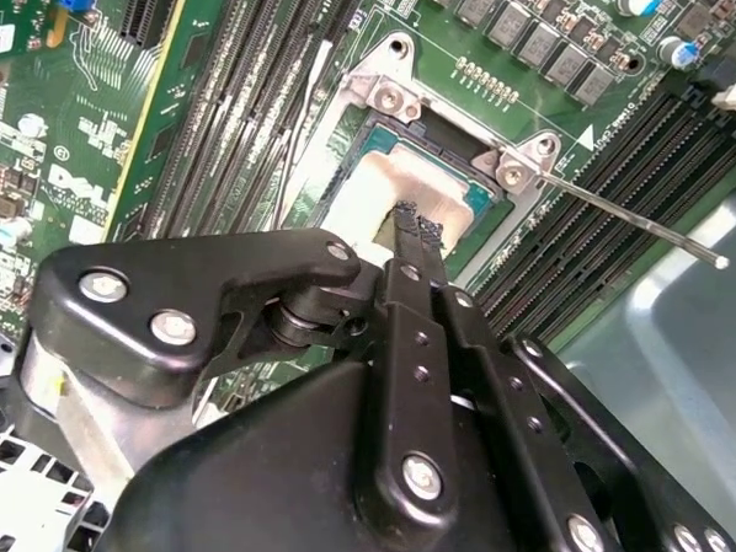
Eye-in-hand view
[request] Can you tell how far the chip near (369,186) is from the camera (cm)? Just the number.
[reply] 15.7
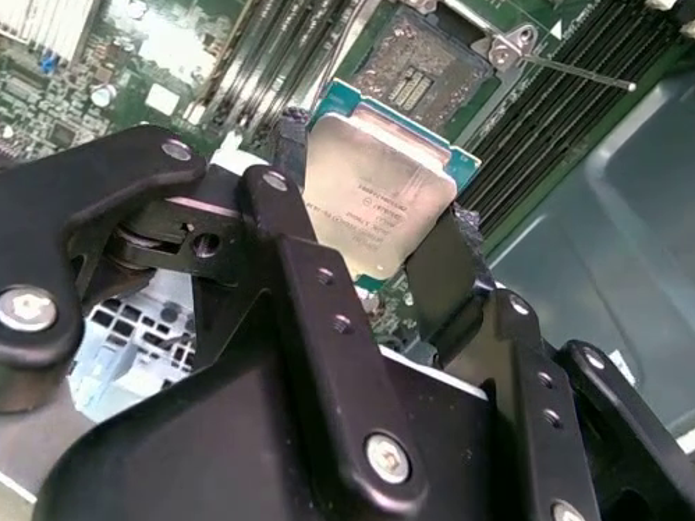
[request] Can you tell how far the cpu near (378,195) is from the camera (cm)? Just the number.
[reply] 14.7
